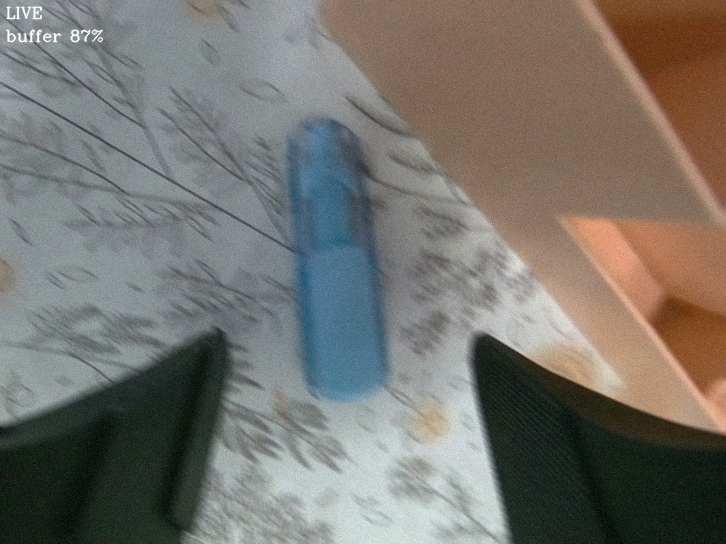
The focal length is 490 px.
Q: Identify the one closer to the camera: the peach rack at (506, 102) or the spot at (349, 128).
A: The peach rack at (506, 102)
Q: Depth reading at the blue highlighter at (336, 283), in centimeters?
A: 14.5 centimeters
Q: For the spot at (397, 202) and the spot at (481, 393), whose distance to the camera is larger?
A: The spot at (397, 202)
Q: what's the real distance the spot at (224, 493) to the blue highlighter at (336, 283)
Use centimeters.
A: 8.1 centimeters
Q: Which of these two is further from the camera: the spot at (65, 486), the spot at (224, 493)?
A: The spot at (224, 493)
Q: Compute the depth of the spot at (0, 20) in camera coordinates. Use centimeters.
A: 12.6 centimeters
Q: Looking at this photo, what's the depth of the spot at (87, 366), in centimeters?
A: 14.3 centimeters
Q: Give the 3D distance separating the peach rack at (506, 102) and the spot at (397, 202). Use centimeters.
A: 5.9 centimeters
